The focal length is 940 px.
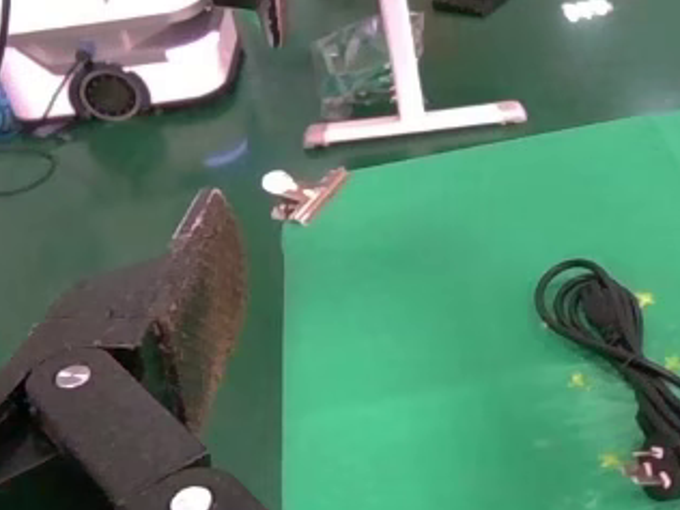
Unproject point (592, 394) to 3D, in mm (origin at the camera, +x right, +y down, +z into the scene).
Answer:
(159, 88, 584)

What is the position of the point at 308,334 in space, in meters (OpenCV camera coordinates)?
(-0.019, 0.054, 0.667)

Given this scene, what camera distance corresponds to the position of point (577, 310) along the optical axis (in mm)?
631

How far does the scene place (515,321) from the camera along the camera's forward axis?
0.645 m

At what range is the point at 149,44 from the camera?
2.257 metres

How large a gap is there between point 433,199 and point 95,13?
161.9 cm

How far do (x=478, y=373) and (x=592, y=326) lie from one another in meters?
0.083

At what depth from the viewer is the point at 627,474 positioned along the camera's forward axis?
53.4 cm

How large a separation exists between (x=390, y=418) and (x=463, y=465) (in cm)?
6.0

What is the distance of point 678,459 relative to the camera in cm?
50.8

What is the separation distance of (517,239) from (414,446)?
20.5 centimetres

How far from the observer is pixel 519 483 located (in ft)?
1.791

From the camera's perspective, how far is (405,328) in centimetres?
65.8

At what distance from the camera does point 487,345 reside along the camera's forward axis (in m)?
0.633

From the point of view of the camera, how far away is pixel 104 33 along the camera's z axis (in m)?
2.200

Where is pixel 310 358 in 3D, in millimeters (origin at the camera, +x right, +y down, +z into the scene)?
(-17, 68, 650)
